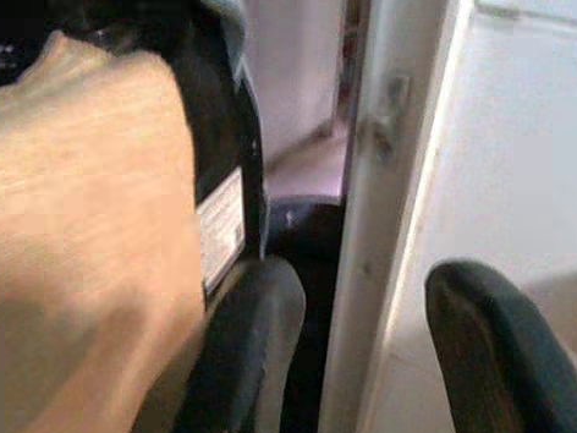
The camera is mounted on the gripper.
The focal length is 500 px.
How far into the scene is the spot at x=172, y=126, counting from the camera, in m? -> 0.192 m.
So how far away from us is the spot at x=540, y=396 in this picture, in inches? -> It's roughly 2.3 in from the lens.
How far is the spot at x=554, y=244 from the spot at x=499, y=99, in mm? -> Roughly 95 mm.
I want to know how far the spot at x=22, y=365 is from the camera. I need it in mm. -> I'd estimate 141 mm.
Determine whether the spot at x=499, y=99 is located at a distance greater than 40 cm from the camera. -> No.
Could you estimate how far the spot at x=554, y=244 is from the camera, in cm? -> Somewhere near 28.8 cm.
